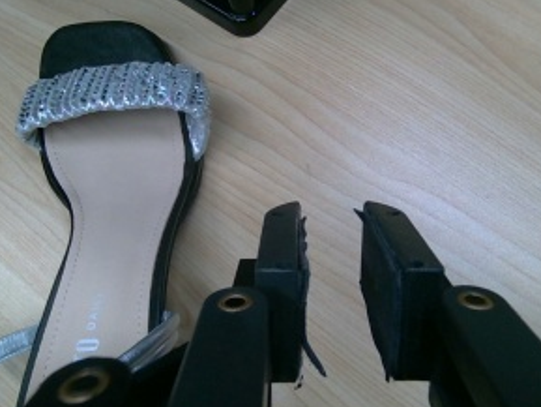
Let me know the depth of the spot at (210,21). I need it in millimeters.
258 mm.

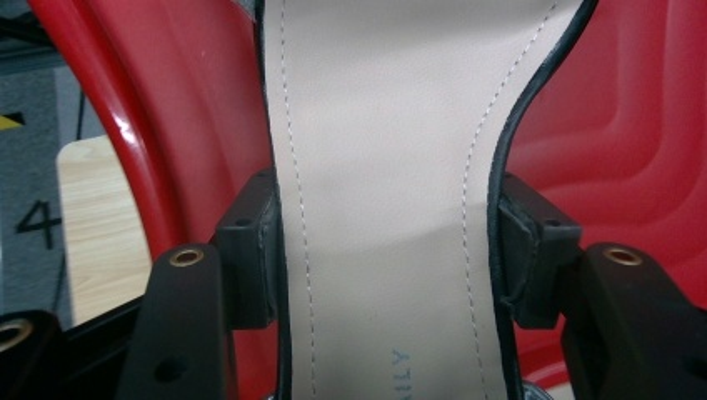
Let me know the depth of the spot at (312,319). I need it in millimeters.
88 mm.

